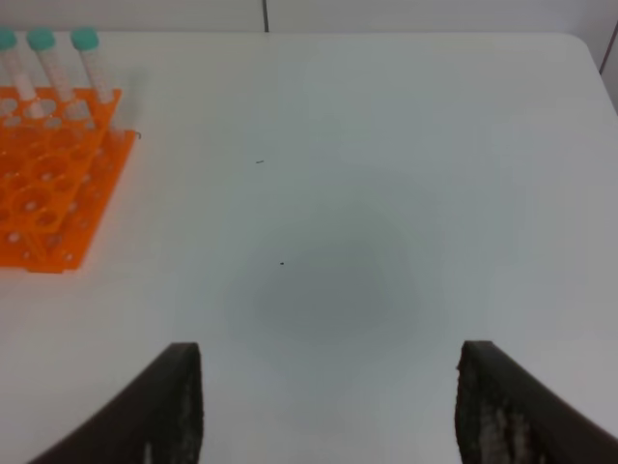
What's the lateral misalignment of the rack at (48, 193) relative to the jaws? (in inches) My estimate is 7.3 in left.
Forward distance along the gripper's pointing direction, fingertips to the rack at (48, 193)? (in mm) 322 mm in the pointing direction.
